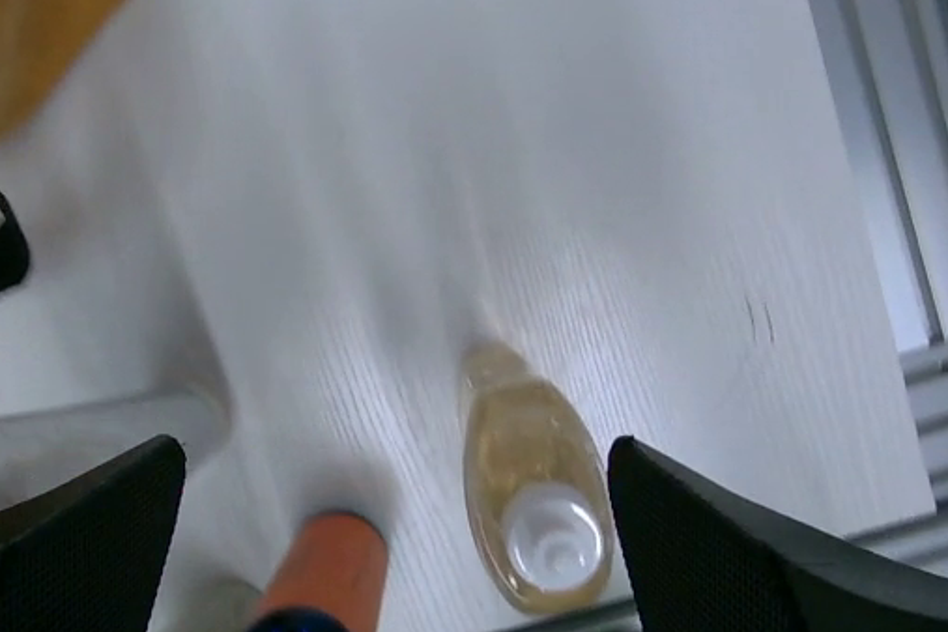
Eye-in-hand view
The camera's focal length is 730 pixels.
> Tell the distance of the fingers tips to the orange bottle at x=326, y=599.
178 mm
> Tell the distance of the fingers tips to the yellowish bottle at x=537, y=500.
95 mm
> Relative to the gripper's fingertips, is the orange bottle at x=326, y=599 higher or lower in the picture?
lower
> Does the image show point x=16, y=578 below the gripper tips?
yes
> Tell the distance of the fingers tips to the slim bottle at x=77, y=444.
182 mm
